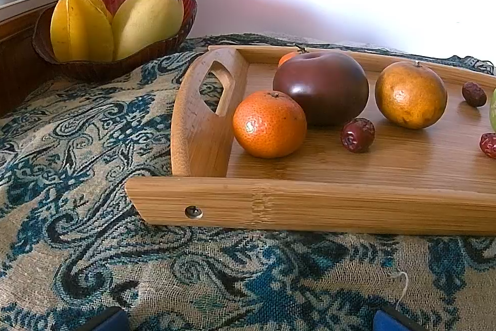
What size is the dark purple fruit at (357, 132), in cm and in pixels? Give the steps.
Actual size ≈ 2.1 cm
Endpoints: (357, 117), (357, 152)
Size in pixels = 152 - 117 = 35 px
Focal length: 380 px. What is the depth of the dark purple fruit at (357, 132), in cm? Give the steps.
Depth = focal length × actual size / size in pixels = 380 × 2.1 / 35 = 22.8 cm
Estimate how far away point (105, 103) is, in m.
0.310
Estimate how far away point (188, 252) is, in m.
0.177
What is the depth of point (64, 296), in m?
0.158
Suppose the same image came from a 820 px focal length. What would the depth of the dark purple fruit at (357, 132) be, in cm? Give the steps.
Depth = focal length × actual size / size in pixels = 820 × 2.1 / 35 = 49.2 cm
